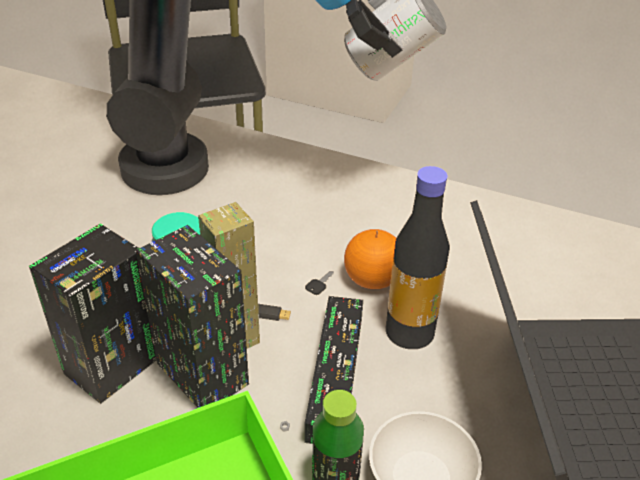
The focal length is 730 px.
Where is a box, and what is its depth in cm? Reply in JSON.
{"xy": [334, 355], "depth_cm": 81.2}
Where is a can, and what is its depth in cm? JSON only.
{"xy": [406, 27], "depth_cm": 87.8}
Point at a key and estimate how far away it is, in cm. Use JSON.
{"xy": [318, 284], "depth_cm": 94.6}
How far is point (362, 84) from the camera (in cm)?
282.1
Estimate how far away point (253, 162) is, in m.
1.16
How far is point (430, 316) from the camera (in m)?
0.84
